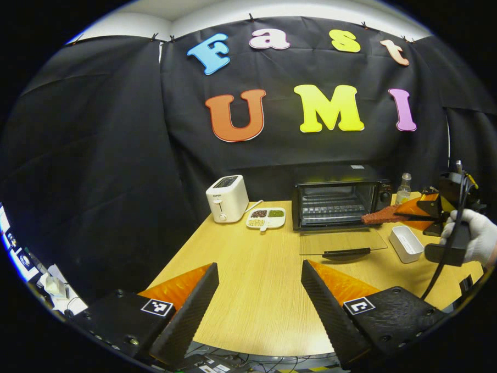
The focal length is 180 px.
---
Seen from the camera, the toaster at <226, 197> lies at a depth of 63.9 cm.
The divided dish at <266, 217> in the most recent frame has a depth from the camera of 66.6 cm.
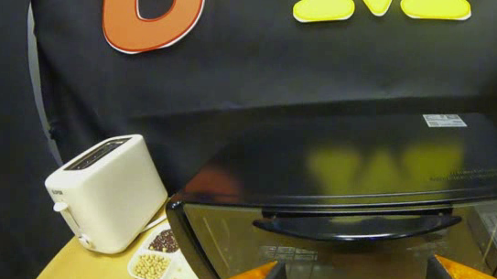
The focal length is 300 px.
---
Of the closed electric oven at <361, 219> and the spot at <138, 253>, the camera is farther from the spot at <138, 253>.
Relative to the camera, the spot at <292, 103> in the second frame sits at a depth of 52.4 cm.
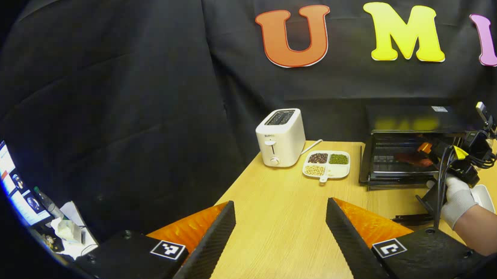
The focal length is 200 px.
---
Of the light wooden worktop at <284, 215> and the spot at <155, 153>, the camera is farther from the spot at <155, 153>.
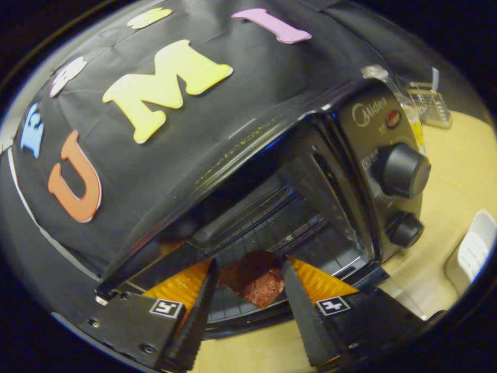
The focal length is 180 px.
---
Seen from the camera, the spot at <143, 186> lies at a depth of 43.3 cm.
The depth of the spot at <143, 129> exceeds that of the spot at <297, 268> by 28.5 cm.
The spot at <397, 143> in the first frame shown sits 64.9 cm from the camera.
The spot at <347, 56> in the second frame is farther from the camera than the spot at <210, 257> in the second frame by 23.5 cm.
